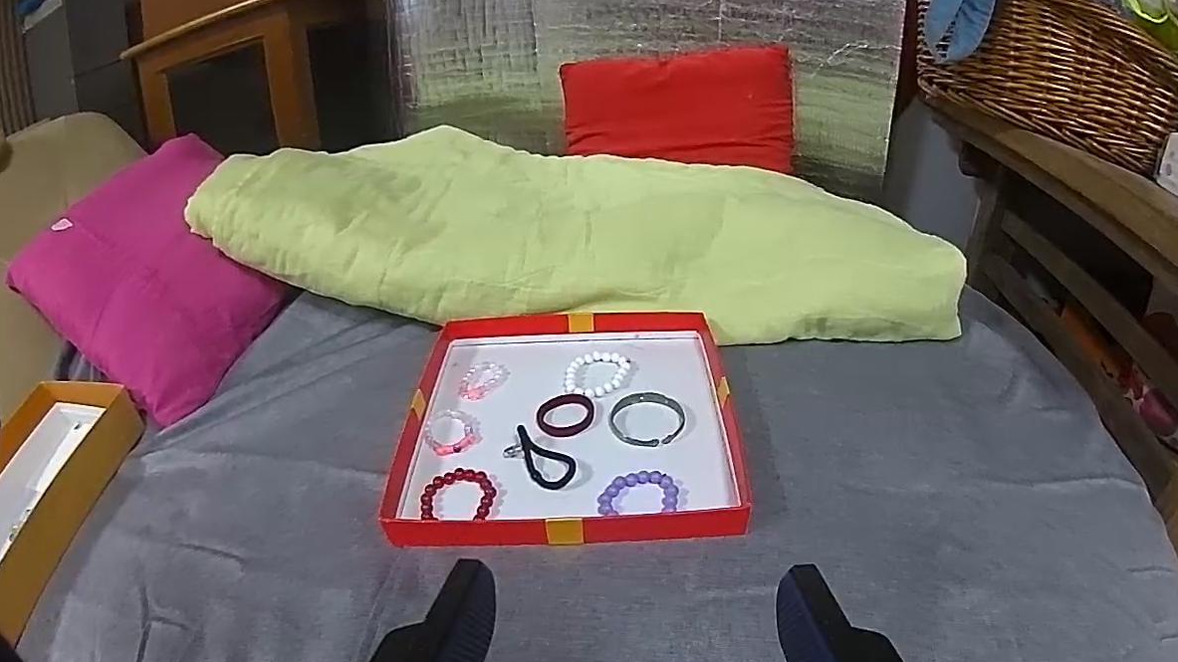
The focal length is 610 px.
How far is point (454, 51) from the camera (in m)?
0.997
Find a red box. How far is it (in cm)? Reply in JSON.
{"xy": [650, 328], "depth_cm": 62.1}
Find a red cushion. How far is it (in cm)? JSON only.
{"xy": [695, 108], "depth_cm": 96.3}
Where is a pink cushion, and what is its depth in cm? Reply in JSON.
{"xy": [119, 274], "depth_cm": 52.2}
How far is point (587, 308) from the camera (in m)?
0.629
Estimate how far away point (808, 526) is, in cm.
43.7
